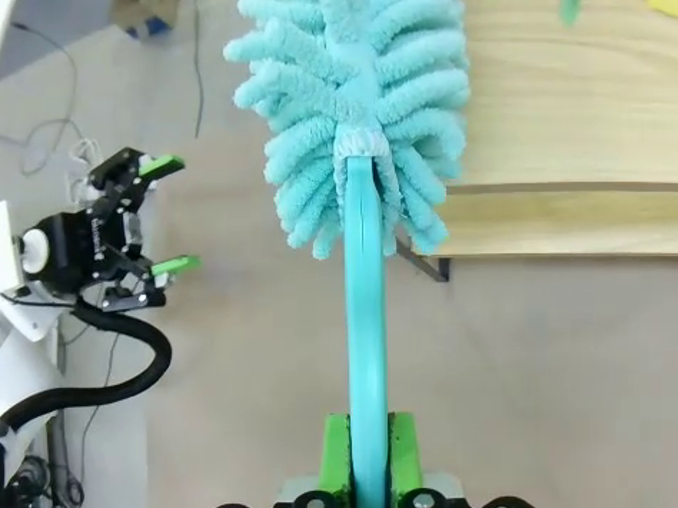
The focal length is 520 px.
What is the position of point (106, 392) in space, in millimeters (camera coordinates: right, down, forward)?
(-256, 149, 513)

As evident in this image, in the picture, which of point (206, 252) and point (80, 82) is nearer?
point (206, 252)

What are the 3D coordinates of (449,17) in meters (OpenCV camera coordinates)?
(0.027, -0.059, 0.117)

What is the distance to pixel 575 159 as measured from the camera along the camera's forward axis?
0.198 meters

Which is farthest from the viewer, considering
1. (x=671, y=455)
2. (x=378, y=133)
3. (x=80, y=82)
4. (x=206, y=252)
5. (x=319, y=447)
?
(x=80, y=82)

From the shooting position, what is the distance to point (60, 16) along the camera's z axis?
87.96 inches

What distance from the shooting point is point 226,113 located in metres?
1.767

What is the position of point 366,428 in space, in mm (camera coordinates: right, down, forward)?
(7, 41, 116)

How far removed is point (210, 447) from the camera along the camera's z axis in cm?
61.5

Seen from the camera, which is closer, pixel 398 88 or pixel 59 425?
pixel 398 88

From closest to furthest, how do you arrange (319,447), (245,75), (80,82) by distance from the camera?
(319,447), (245,75), (80,82)

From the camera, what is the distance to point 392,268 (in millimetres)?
571

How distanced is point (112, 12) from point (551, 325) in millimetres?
2004

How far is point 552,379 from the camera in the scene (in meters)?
0.496

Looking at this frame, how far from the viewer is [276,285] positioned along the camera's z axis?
2.021 feet

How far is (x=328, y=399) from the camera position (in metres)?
0.574

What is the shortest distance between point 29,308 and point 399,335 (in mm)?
387

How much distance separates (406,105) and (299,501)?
0.300 feet

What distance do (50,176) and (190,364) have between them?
1.856 metres

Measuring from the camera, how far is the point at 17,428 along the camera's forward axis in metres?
0.426

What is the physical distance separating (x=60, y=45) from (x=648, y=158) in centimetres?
271.0

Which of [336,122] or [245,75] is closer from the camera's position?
[336,122]

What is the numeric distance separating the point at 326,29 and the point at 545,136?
125 mm
